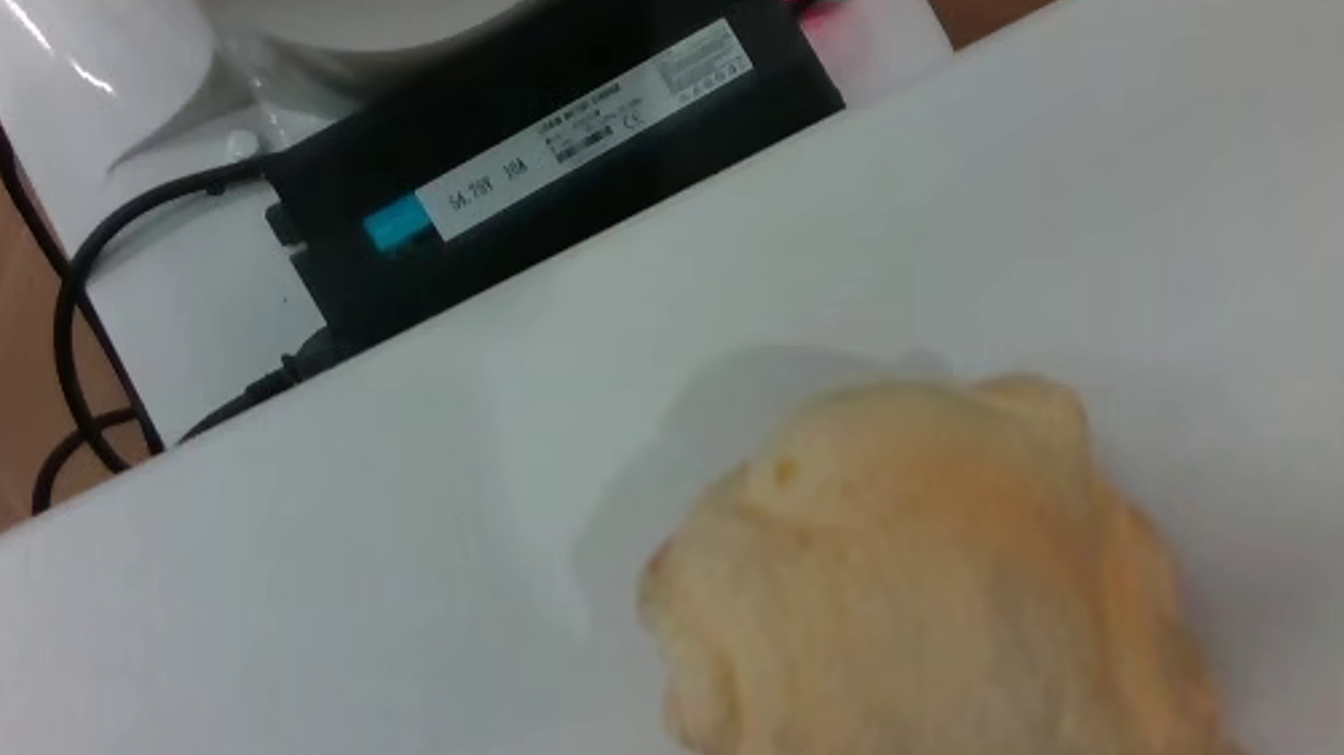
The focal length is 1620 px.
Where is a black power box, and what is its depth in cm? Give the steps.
Position in the image: (676, 68)
Opposite edges: (297, 269), (786, 8)
Size in pixels = sqrt((786 - 297)^2 + (269 - 8)^2) = 554 px
Physical size ≈ 22.6 cm
Distance = focal length * physical size / size in pixels = 1620 * 22.6 / 554 = 66.1 cm
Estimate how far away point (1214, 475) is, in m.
0.215
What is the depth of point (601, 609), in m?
0.210
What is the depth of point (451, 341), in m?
0.215
